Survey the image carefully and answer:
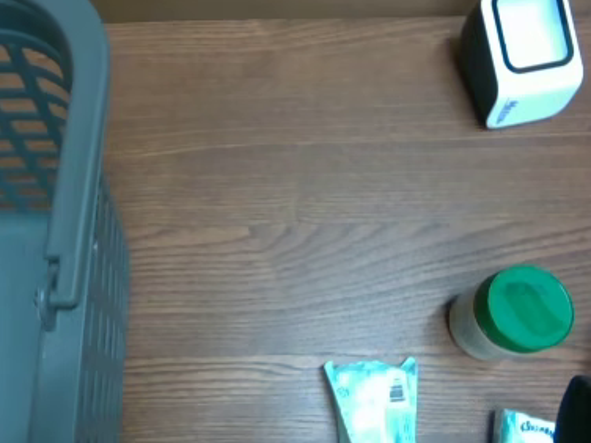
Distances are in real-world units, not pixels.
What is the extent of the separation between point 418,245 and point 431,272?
2.8 centimetres

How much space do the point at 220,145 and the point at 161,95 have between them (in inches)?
3.54

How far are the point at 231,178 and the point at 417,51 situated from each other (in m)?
0.259

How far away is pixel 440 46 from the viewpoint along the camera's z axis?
592 millimetres

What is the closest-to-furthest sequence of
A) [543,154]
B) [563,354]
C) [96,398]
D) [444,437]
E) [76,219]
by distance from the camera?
[76,219], [96,398], [444,437], [563,354], [543,154]

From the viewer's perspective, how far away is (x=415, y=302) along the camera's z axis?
0.484m

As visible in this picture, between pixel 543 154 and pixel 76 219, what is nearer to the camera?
pixel 76 219

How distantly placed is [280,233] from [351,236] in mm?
68

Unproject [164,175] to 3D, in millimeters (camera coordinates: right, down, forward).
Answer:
(-133, -47, 507)

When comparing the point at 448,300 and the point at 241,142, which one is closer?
the point at 448,300

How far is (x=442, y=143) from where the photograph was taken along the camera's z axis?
1.794 ft

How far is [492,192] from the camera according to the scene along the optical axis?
1.742ft

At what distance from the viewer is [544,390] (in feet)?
1.527

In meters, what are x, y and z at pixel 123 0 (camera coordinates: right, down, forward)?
(-0.194, -0.249, 0.560)

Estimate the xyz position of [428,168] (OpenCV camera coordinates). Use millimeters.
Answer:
(134, -53, 535)

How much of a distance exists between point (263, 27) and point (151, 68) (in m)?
0.136

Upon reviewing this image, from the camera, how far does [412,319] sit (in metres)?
0.477

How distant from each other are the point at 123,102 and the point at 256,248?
21.7 centimetres

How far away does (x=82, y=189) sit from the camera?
8.10 inches

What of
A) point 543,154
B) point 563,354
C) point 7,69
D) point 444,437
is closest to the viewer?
point 7,69

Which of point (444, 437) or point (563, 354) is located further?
point (563, 354)

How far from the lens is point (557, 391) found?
0.466 meters

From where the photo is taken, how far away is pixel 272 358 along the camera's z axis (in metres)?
0.454
